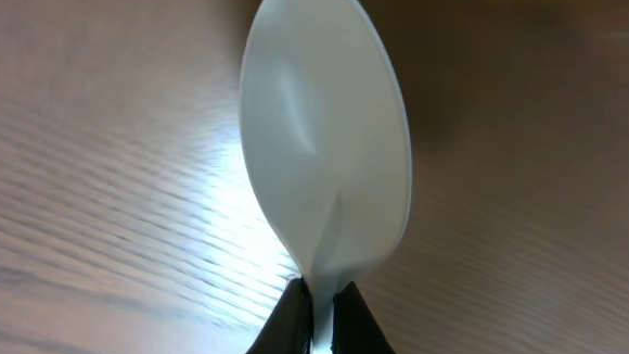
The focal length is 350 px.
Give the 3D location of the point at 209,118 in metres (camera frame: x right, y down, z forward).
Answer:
(-0.041, -0.023, 0.139)

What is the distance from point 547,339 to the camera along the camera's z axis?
199 mm

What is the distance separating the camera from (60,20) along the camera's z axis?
0.401 feet

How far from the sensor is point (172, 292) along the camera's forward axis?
17.2cm

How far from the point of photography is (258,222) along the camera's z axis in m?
0.159

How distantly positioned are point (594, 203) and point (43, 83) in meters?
0.241

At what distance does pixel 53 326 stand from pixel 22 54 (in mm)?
132

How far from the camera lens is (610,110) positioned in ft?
0.478

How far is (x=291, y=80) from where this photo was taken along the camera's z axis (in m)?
0.120

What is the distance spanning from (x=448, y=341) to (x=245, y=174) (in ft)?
0.482

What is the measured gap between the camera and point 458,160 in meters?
0.152

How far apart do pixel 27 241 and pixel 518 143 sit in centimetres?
22.0

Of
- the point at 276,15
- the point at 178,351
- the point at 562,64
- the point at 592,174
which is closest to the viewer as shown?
the point at 276,15

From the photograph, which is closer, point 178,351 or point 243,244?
point 243,244

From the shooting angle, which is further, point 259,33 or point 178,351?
point 178,351

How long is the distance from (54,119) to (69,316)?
0.101m

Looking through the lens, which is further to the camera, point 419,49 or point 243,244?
point 243,244

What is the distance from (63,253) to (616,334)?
0.297 meters

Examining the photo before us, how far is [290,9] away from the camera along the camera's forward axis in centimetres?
11.3

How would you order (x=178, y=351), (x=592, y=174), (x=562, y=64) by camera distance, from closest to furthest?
(x=562, y=64)
(x=592, y=174)
(x=178, y=351)

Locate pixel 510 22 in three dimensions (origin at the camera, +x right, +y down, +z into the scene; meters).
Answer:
(0.074, -0.058, 0.130)

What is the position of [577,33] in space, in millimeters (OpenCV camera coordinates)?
(101, -55, 133)

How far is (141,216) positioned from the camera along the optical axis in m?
0.154
